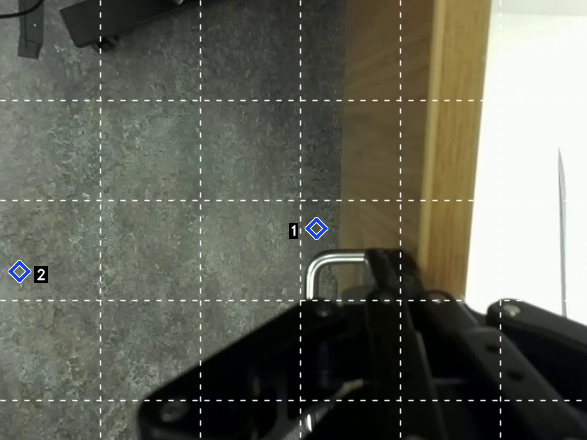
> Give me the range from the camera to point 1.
1028 millimeters.
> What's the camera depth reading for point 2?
1006 millimeters.
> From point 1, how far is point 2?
668 millimeters.
